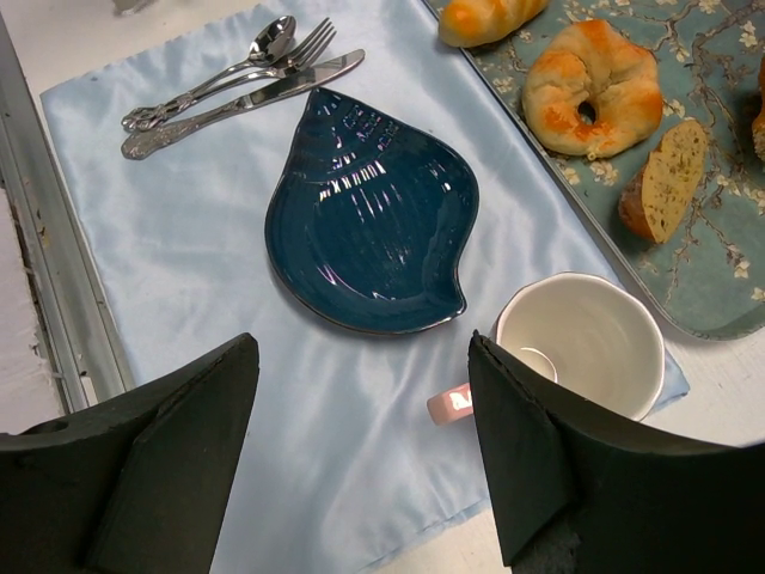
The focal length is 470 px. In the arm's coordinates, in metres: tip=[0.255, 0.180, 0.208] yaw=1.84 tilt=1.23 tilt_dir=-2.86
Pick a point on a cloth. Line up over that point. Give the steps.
Cloth: pixel (349, 477)
Spot straight below the gripper: (378, 408)
Offset right in the picture ~ -0.019 m
Offset up in the picture ~ -0.046 m
Picture right, in the arm's axes = (cos(yaw), sin(yaw)) = (cos(1.84), sin(1.84)) = (-0.266, 0.964)
Picture up, in the arm's axes = (-sin(yaw), cos(yaw)) = (-0.964, -0.266)
Move = offset right * picture right + offset up * picture up = -0.019 * (-0.266, 0.964) + (-0.046) * (-0.964, -0.266) = (0.049, -0.006) m
Target = tip + move = (0.255, 0.180) + (0.049, -0.006) = (0.304, 0.174) m
Length of the move = sqrt(0.049**2 + (-0.006)**2) = 0.049 m
Lined up to begin with (within 0.02 m)? 0.049 >= 0.02, so no
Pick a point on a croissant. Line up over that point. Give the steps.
Croissant: pixel (471, 23)
Spot straight below the gripper: (378, 408)
Offset right in the picture ~ 0.073 m
Offset up in the picture ~ 0.302 m
Picture right, in the arm's axes = (cos(yaw), sin(yaw)) = (cos(1.84), sin(1.84)) = (-0.266, 0.964)
Picture up, in the arm's axes = (-sin(yaw), cos(yaw)) = (-0.964, -0.266)
Move = offset right * picture right + offset up * picture up = 0.073 * (-0.266, 0.964) + 0.302 * (-0.964, -0.266) = (-0.311, -0.010) m
Target = tip + move = (0.255, 0.180) + (-0.311, -0.010) = (-0.056, 0.170) m
Length of the move = sqrt((-0.311)**2 + (-0.010)**2) = 0.311 m
Lined up to begin with (within 0.02 m)? 0.311 >= 0.02, so no
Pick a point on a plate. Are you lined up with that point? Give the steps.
Plate: pixel (373, 208)
Spot straight below the gripper: (378, 408)
Offset right in the picture ~ -0.006 m
Offset up in the picture ~ 0.145 m
Picture right, in the arm's axes = (cos(yaw), sin(yaw)) = (cos(1.84), sin(1.84)) = (-0.266, 0.964)
Picture up, in the arm's axes = (-sin(yaw), cos(yaw)) = (-0.964, -0.266)
Move = offset right * picture right + offset up * picture up = -0.006 * (-0.266, 0.964) + 0.145 * (-0.964, -0.266) = (-0.138, -0.044) m
Target = tip + move = (0.255, 0.180) + (-0.138, -0.044) = (0.117, 0.136) m
Length of the move = sqrt((-0.138)**2 + (-0.044)**2) = 0.145 m
Lined up (within 0.02 m)? 0.145 >= 0.02, so no
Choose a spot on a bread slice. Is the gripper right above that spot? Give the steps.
Bread slice: pixel (654, 200)
Spot straight below the gripper: (378, 408)
Offset right in the picture ~ 0.191 m
Offset up in the picture ~ 0.137 m
Picture right, in the arm's axes = (cos(yaw), sin(yaw)) = (cos(1.84), sin(1.84)) = (-0.266, 0.964)
Picture up, in the arm's axes = (-sin(yaw), cos(yaw)) = (-0.964, -0.266)
Move = offset right * picture right + offset up * picture up = 0.191 * (-0.266, 0.964) + 0.137 * (-0.964, -0.266) = (-0.183, 0.148) m
Target = tip + move = (0.255, 0.180) + (-0.183, 0.148) = (0.072, 0.328) m
Length of the move = sqrt((-0.183)**2 + 0.148**2) = 0.235 m
Lined up (within 0.02 m)? 0.235 >= 0.02, so no
